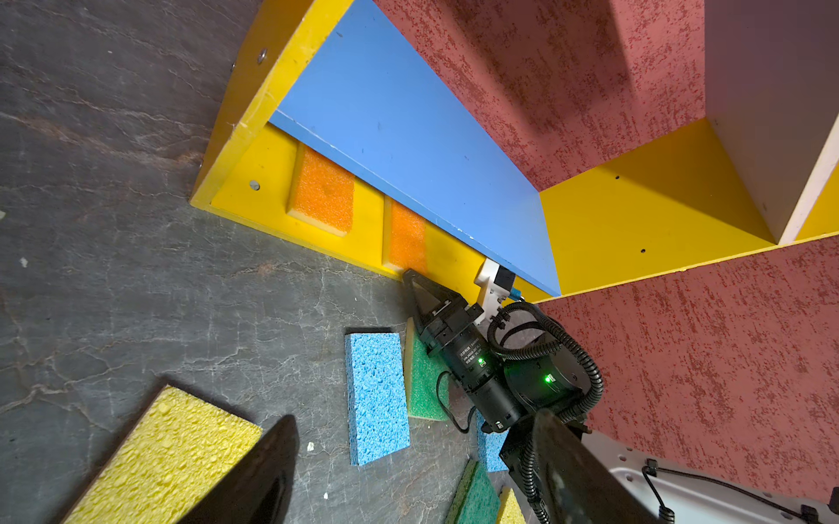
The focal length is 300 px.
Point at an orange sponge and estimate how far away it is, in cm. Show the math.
Pixel: (321, 182)
Edge pixels: (291, 184), (353, 195)
Span in the image = √((353 - 291)² + (195 - 184)²) = 63 px
Real span ≈ 7.0 cm
Depth = focal length · real span / span in the image = 300 · 7.0 / 63 = 33.3 cm
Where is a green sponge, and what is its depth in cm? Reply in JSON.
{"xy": [424, 368], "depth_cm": 39.1}
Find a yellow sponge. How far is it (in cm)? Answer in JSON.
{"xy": [188, 441], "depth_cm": 20.2}
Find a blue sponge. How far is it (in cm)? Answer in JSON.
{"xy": [380, 435], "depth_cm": 31.6}
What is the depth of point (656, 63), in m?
0.49
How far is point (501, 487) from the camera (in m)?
0.47
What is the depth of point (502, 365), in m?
0.34
